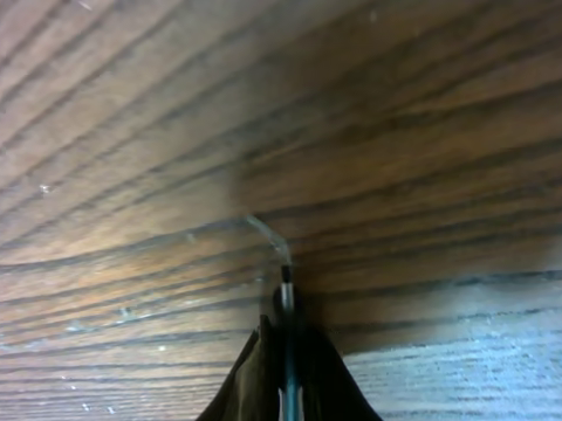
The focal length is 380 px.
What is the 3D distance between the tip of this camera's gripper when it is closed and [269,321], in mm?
10

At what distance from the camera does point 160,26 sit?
77 mm

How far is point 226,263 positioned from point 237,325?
0.020 metres

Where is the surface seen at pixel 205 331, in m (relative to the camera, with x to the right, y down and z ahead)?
(-0.022, 0.035, 0.111)

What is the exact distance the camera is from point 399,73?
0.214 ft

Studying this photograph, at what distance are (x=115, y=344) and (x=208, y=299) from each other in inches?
1.84

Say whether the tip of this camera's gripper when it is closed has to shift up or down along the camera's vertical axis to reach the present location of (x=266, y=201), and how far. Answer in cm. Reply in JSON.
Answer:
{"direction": "up", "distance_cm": 3.6}

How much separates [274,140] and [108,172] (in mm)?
46

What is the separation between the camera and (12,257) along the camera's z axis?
12.6cm

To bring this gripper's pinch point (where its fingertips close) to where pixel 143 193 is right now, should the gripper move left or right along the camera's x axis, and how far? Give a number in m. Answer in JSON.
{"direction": "left", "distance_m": 0.039}

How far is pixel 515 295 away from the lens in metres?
0.075

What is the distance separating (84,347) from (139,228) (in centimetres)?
6.2

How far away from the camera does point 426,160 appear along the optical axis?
0.070 meters

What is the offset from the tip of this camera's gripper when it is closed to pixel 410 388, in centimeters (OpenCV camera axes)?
(2.8, 1.1, 0.0)

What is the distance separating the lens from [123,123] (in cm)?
8.9

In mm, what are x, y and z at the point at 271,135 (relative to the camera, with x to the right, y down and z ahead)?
(-2, -16, 78)

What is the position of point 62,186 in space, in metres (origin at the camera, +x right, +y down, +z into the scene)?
(-0.058, -0.006, 0.105)

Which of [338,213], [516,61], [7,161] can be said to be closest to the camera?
[516,61]

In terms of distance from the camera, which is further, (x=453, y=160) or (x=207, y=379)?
(x=207, y=379)

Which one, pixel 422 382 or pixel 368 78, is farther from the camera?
pixel 422 382

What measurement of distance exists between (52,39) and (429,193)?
8.8cm

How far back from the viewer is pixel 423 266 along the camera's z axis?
7.9 centimetres

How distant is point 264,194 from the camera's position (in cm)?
8.5

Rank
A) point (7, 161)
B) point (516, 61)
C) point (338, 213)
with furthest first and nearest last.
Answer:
point (7, 161) > point (338, 213) > point (516, 61)

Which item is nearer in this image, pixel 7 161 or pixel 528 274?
pixel 528 274

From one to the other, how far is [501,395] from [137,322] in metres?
0.102

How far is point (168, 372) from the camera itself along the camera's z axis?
0.125 metres
